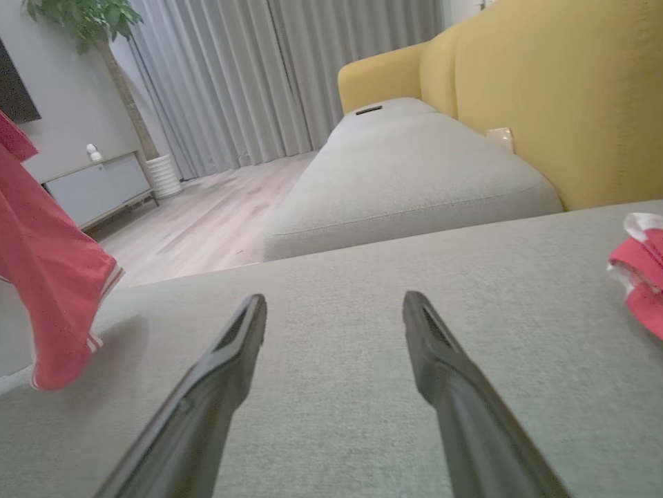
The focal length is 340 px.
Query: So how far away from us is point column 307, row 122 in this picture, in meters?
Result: roughly 3.693 meters
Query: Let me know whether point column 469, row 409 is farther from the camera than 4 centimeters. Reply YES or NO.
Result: YES
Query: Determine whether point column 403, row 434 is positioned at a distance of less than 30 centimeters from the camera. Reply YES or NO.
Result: YES
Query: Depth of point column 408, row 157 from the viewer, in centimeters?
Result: roughly 80.0 centimeters
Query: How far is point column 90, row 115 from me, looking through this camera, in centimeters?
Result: roughly 290.7 centimeters
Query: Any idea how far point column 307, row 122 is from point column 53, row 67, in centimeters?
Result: roughly 216.7 centimeters
